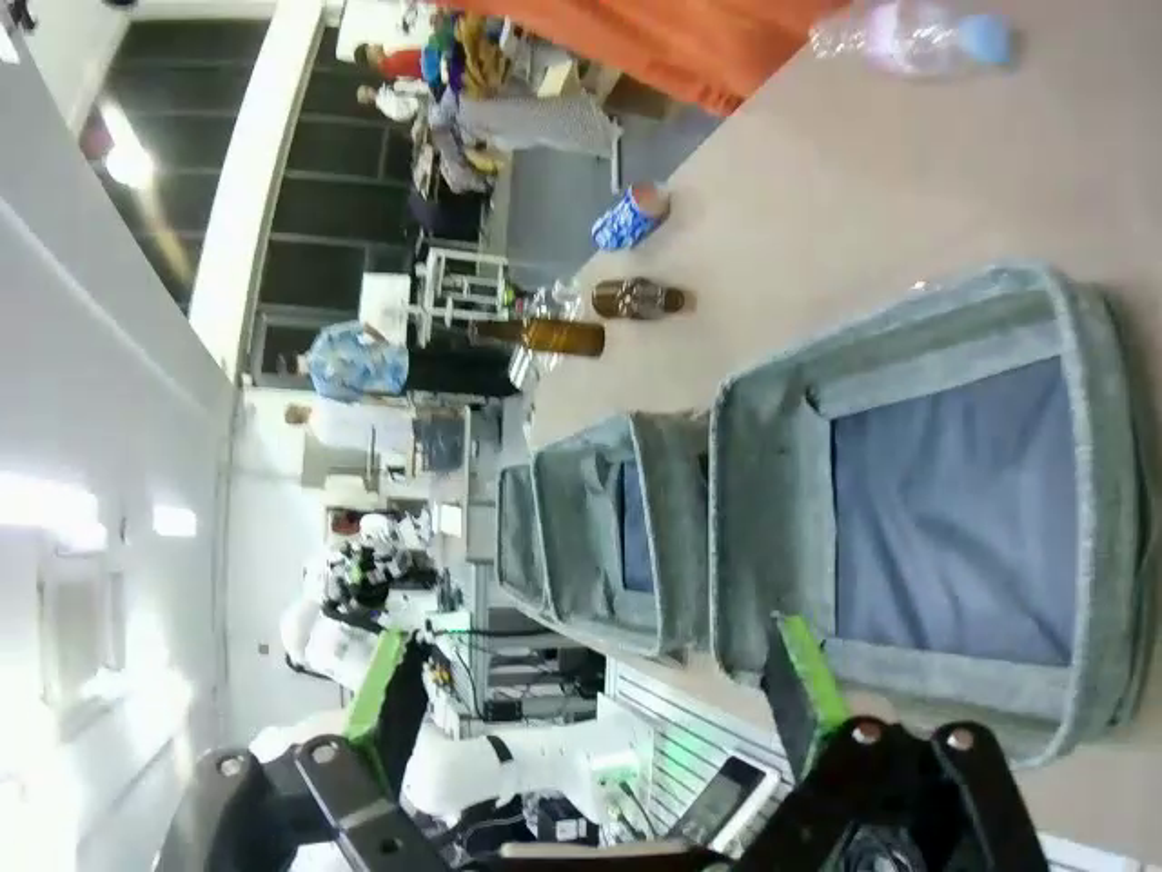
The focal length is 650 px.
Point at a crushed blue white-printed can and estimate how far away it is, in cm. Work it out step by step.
Pixel: (640, 209)
Edges: (615, 204), (646, 235)
Size in the image = √((646 - 615)² + (235 - 204)²) = 44 px
True size ≈ 5.4 cm
Distance = focal length × true size / size in the image = 650 × 5.4 / 44 = 79.8 cm
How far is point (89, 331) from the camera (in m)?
2.631
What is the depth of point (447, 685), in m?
2.650
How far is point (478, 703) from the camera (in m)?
2.384
